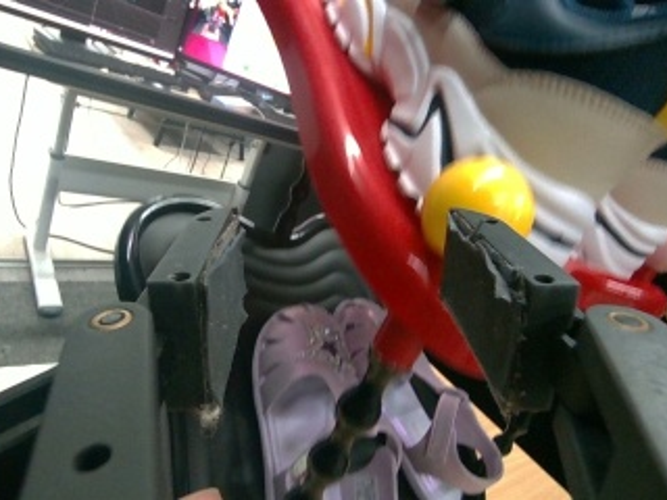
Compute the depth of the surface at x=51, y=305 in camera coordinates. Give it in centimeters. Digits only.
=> 136.0
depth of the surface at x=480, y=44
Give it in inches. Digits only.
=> 6.5
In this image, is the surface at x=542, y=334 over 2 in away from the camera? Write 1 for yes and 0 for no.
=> 1
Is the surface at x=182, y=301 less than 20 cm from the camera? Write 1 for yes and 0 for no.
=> 1
